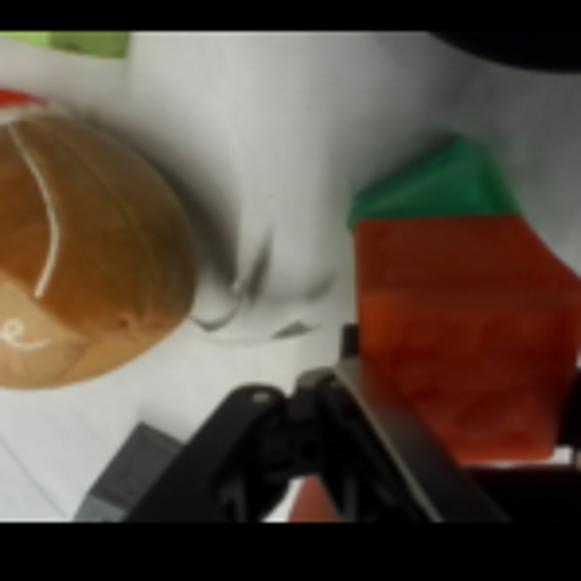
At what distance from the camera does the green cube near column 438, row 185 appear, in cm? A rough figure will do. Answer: It's about 15 centimeters away.
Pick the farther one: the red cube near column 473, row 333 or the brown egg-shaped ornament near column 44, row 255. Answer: The brown egg-shaped ornament is deeper.
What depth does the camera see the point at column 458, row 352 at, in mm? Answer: 111 millimeters.
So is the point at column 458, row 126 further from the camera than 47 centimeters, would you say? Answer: nope
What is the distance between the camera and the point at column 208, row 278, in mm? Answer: Estimated at 233 millimeters.
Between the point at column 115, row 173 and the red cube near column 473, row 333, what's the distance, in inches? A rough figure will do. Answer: About 5 inches apart.
